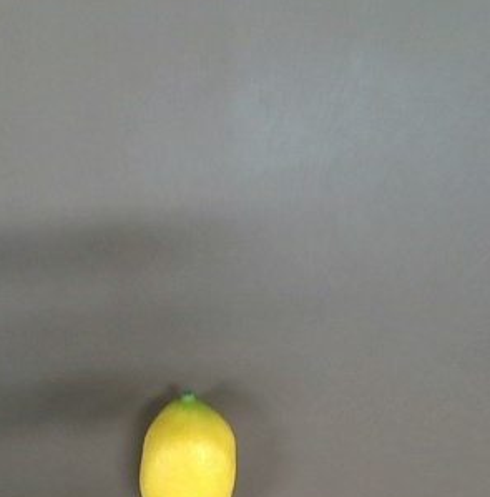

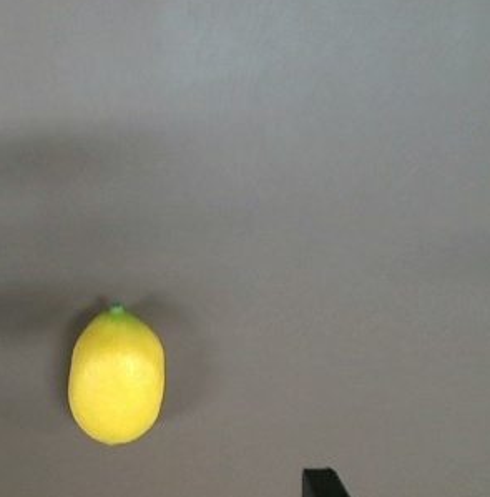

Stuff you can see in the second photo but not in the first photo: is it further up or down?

Down

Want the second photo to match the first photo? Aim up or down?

Up

